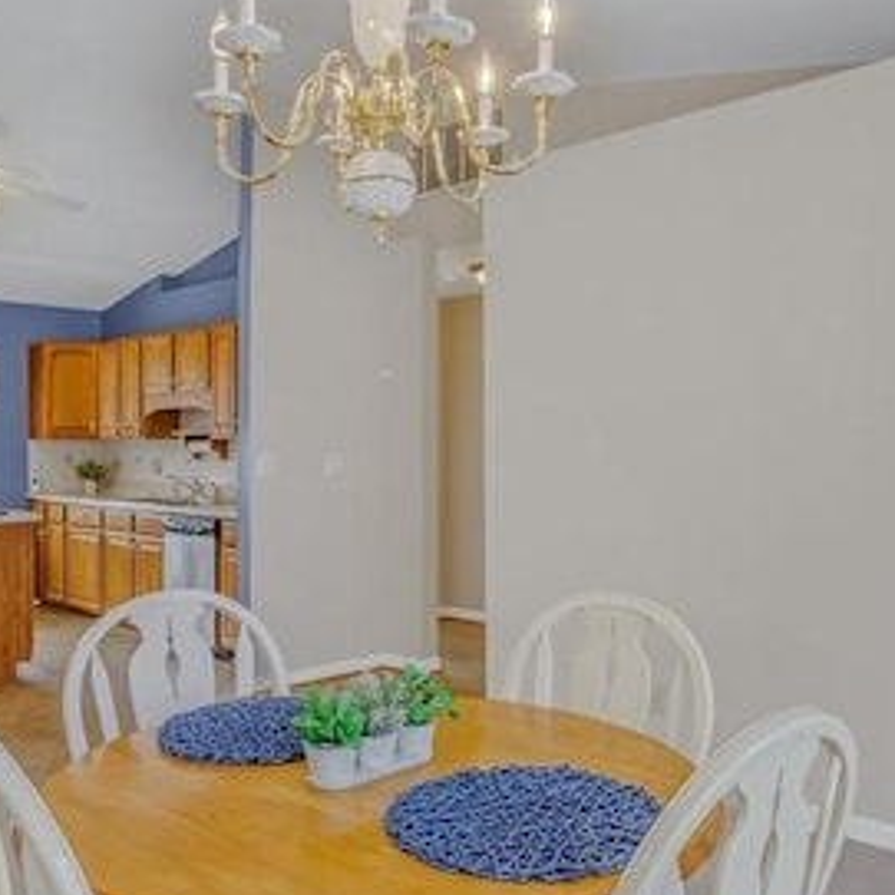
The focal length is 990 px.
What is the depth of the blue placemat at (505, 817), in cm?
142.1
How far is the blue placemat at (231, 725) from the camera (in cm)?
182.2
